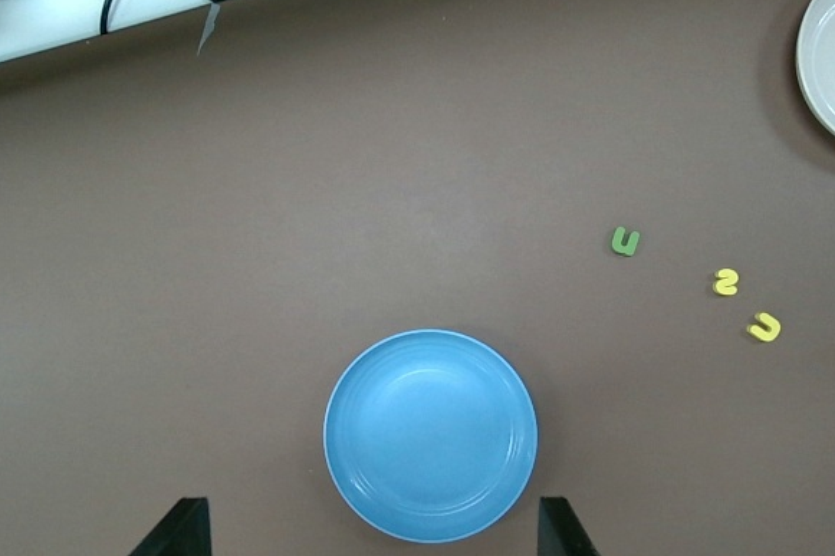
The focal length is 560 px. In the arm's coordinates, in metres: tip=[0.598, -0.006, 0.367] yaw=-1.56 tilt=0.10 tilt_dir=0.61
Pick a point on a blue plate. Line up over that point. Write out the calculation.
Blue plate: pixel (430, 436)
Where the gripper would land: (422, 359)
Error right in the image ≈ 0.006 m
Error up in the image ≈ -0.073 m
Image right, in the arm's axes = (cos(yaw), sin(yaw)) = (cos(-1.56), sin(-1.56)) = (0.011, -1.000)
Image up, in the arm's axes = (-sin(yaw), cos(yaw)) = (1.000, 0.011)
Move = error right × image right + error up × image up = 0.006 × (0.011, -1.000) + (-0.073) × (1.000, 0.011) = (-0.073, -0.007) m
Target = tip + move = (0.598, -0.006) + (-0.073, -0.007) = (0.525, -0.013) m
Length of the move = √((-0.073)² + (-0.007)²) = 0.073 m
Lined up before moving (within 0.02 m)? 0.073 ≥ 0.02, so no
